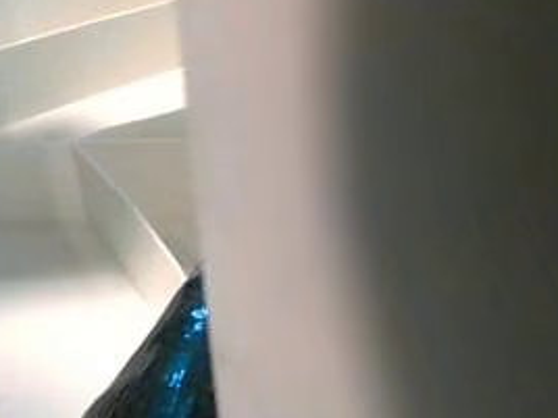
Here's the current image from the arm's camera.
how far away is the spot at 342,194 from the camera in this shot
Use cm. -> 5.5 cm
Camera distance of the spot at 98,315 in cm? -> 25.5 cm
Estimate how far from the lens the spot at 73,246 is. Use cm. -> 27.7 cm
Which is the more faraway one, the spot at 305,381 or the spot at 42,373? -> The spot at 42,373
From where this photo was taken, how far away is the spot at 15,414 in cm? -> 23.1 cm
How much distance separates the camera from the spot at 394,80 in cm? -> 5.0 cm
